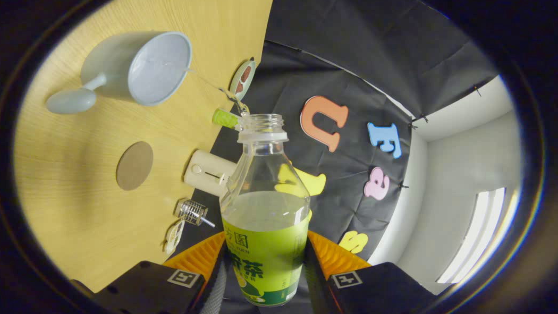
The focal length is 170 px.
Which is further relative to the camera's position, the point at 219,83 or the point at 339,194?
the point at 339,194

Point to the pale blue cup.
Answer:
(148, 68)

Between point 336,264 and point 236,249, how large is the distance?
2.45 inches

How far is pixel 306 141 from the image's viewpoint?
0.901 meters

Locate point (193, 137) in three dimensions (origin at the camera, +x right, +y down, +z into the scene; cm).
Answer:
(-31.9, -8.7, 58.0)

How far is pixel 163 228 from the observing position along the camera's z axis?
21.21 inches

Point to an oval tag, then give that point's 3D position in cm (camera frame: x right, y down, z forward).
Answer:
(242, 78), at (-15.7, -40.1, 66.9)

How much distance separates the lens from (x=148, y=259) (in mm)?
391

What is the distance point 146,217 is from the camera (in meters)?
0.375

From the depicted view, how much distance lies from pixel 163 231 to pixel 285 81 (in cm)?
105.5

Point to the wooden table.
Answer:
[84, 218]

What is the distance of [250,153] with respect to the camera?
0.334ft

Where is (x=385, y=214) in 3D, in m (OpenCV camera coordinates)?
(0.804, 0.486, 1.030)

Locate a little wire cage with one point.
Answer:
(192,211)

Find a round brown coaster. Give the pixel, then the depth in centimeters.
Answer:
[134,165], 27.3 centimeters

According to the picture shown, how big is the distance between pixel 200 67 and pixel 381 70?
1.082 metres

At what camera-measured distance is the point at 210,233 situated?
73.7 cm

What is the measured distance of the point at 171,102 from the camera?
33.3 centimetres

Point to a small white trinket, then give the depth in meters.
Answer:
(173, 236), 0.595 meters

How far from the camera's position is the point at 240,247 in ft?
0.288

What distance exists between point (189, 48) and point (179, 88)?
0.226 m

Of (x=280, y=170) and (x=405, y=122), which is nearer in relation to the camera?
(x=280, y=170)

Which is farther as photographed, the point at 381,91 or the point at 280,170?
the point at 381,91
